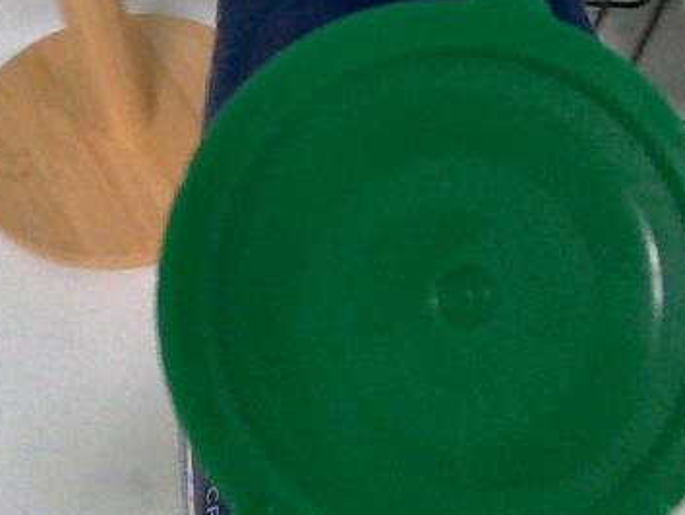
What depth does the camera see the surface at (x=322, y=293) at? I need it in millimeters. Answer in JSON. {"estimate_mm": 60}
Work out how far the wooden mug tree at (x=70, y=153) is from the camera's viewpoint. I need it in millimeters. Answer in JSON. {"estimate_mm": 286}
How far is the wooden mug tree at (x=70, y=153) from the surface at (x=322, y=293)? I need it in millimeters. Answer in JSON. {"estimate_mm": 251}
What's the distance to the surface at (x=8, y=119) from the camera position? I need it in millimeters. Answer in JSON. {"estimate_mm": 294}
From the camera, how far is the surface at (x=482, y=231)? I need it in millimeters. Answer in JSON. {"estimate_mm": 60}
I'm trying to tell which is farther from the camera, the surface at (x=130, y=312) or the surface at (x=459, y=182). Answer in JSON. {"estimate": "surface at (x=130, y=312)"}
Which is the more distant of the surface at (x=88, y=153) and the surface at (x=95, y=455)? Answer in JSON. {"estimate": "surface at (x=88, y=153)"}
